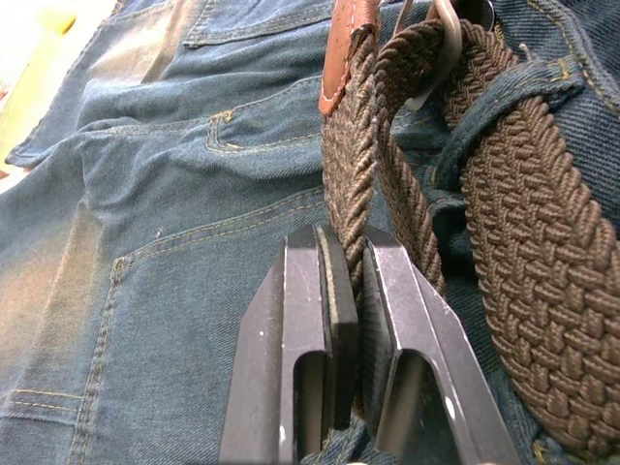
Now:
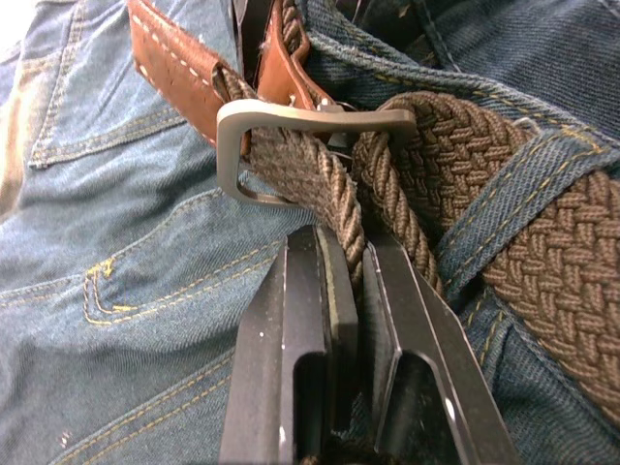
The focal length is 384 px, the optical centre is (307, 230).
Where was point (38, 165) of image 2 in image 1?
[191, 44]
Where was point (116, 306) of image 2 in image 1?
[229, 144]
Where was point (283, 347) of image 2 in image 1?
on the gripper
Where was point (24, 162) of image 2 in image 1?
[179, 42]
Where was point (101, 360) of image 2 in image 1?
[205, 180]
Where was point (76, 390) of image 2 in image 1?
[177, 200]
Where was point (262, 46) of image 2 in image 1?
out of view
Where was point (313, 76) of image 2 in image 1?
out of view
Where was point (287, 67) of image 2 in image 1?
out of view
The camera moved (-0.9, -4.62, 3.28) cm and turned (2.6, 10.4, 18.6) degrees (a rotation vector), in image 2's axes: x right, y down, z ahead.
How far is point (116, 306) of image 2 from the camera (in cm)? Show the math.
Match in image 1: (229, 144)
Lens distortion: small
With the camera's turn undone = (229, 144) rotated by (-2.6, -10.4, -18.6) degrees = (132, 200)
Parallax in y = 200 − 306 = -106 px
Pixels from centre = 200 − 230 = -30 px
Depth = (focal length × move down − pixels from centre × move ahead) / parallax = (384 × (-4.62) − (-30) × 3.28) / (-106) = (-1774.08 − (-98.4)) / (-106) = -1675.68 / (-106) = 15.8 cm
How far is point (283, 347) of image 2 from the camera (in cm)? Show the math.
Match in image 1: it moves with the camera, so can't triangulate
Estimated depth ≈ 5.8 cm
